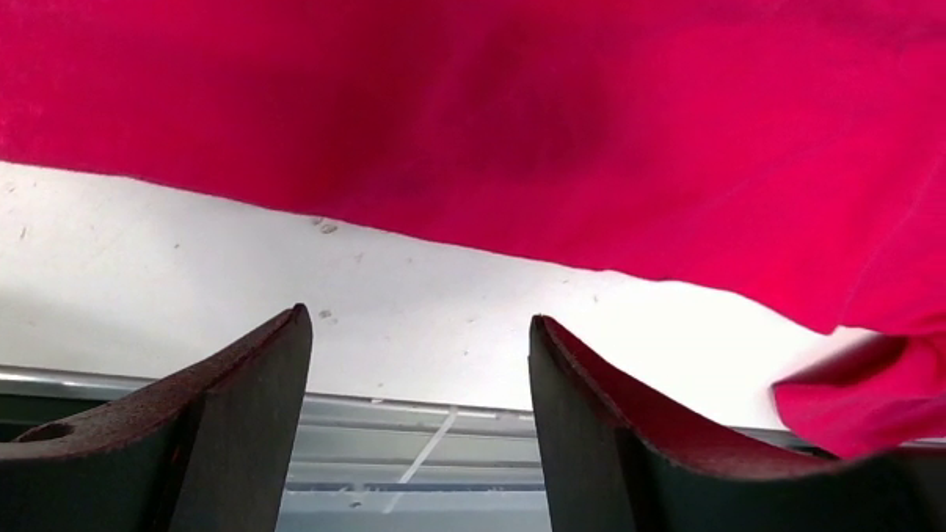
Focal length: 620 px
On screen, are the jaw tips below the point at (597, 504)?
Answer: No
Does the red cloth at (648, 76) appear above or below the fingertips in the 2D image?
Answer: Above
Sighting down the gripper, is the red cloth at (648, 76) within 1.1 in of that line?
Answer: No
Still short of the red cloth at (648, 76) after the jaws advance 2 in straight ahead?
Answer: Yes
